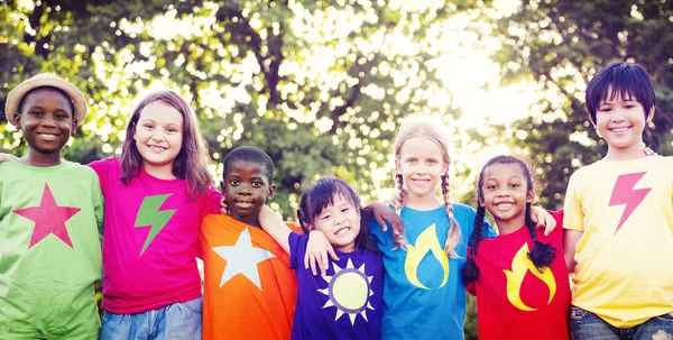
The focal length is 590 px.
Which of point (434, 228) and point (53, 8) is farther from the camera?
point (53, 8)

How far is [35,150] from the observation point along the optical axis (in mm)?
3025

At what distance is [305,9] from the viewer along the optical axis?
7.80 m

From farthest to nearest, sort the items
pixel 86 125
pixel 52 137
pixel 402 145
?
pixel 86 125 > pixel 402 145 > pixel 52 137

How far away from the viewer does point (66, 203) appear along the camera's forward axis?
2.98m

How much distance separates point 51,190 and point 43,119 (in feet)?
1.23

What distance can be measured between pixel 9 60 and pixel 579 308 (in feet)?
21.5

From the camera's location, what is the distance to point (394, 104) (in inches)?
319

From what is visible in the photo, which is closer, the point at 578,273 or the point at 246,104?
the point at 578,273

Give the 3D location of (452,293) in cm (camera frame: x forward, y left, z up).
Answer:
(319, -63, -66)

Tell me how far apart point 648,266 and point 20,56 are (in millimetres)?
6801

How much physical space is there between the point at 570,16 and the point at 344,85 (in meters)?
3.52

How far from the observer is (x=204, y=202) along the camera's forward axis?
3410 millimetres

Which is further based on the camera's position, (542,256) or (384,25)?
(384,25)

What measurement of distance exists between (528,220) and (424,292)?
2.37 ft

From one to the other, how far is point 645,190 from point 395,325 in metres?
1.43

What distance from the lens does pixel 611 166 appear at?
3.07 m

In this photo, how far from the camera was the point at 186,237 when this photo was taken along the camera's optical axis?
3.24 meters

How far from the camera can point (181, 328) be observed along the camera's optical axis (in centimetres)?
306

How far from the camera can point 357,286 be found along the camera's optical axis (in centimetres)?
321

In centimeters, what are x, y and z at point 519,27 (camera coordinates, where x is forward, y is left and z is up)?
(892, -276, 215)

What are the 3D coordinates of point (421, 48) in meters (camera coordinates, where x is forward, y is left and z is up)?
(8.36, -1.20, 1.71)

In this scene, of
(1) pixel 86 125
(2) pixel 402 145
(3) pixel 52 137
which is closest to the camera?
(3) pixel 52 137
